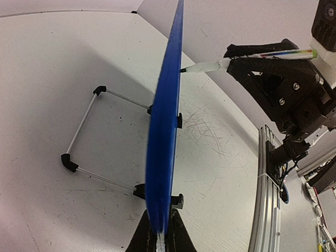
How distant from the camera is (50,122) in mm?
213

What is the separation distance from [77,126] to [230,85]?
0.607m

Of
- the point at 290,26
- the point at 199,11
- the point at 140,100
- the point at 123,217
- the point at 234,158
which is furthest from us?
the point at 199,11

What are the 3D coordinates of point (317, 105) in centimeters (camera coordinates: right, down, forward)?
(14.2, -1.8, 13.4)

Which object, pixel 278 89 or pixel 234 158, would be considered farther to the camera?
pixel 234 158

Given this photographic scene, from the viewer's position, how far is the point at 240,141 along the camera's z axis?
0.520 metres

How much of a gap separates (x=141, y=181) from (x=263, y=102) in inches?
7.33

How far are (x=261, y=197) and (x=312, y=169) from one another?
52.0 centimetres

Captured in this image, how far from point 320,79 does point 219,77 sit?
23.16 inches

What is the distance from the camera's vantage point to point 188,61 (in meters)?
0.663

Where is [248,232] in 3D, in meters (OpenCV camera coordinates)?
(0.167, 0.220, 0.313)

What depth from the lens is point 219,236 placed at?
267mm

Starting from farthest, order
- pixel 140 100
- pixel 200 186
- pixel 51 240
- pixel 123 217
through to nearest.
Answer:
pixel 140 100 > pixel 200 186 > pixel 123 217 > pixel 51 240

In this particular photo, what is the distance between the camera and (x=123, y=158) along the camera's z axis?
0.839ft

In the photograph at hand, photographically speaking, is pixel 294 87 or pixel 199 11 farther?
pixel 199 11

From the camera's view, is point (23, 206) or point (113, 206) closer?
point (23, 206)

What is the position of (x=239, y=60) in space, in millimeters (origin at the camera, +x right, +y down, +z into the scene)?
(57, -52, 134)

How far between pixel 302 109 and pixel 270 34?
572 millimetres

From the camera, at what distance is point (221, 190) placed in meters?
0.341

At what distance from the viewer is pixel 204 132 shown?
42.6 centimetres

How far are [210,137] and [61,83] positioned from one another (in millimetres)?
333

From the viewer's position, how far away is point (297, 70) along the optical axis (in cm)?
12.4

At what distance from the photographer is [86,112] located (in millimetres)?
260
